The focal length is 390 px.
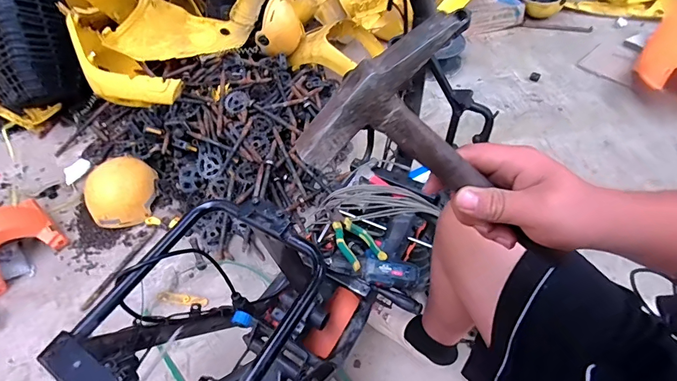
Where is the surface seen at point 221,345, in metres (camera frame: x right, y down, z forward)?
(-0.309, 0.410, 1.027)

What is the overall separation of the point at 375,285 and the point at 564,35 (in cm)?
207.4

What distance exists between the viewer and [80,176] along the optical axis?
4.793ft

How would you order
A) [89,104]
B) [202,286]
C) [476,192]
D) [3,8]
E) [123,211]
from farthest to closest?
1. [89,104]
2. [3,8]
3. [123,211]
4. [202,286]
5. [476,192]

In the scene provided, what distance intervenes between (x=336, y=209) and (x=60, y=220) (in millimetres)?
1053

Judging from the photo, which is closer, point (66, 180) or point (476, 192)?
point (476, 192)

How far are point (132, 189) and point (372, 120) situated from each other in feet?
4.216

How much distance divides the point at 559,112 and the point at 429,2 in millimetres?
1302

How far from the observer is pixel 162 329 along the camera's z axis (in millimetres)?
570

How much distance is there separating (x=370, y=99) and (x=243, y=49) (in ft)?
5.159

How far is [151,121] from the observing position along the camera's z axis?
144.2 centimetres

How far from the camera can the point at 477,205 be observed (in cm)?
28.3

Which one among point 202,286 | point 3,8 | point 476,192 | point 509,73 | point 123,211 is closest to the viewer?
point 476,192

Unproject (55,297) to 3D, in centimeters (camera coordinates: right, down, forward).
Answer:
(-86.2, 32.5, 117.8)

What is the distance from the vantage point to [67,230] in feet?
4.326

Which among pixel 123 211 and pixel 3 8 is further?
pixel 3 8

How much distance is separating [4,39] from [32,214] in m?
0.693

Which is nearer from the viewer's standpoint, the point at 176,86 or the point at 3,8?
the point at 176,86

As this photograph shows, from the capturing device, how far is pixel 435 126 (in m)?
1.723

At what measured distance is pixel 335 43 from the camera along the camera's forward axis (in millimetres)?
1952

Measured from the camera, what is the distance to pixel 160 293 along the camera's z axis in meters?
1.159

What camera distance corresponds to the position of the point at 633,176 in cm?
150.2

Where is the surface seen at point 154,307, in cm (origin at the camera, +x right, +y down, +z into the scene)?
(-53.9, 34.0, 113.1)
